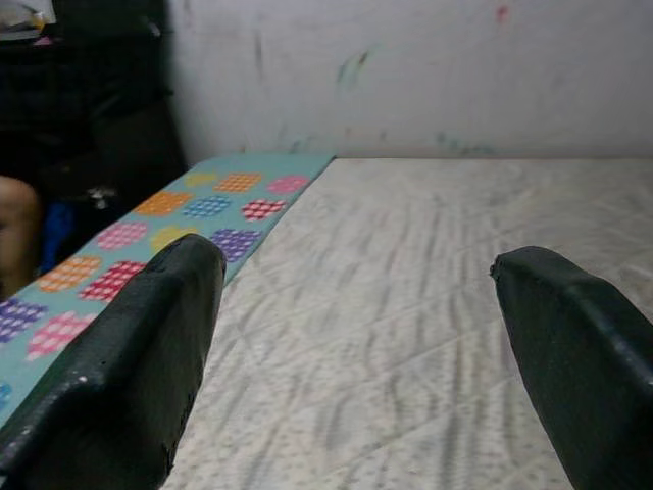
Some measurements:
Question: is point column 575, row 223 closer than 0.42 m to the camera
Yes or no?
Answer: No

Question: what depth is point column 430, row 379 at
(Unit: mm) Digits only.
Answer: 578

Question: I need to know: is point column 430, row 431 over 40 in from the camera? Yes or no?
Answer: No

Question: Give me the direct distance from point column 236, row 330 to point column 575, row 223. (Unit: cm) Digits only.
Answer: 73.3

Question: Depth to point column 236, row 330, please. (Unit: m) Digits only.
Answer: 0.715

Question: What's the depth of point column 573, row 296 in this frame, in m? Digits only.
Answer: 0.073

